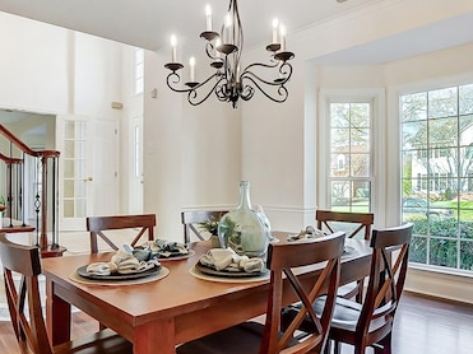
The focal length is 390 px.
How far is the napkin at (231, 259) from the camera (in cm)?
161.8
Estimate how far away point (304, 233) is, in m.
2.205
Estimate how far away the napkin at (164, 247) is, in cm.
204.5
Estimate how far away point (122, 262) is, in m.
1.571
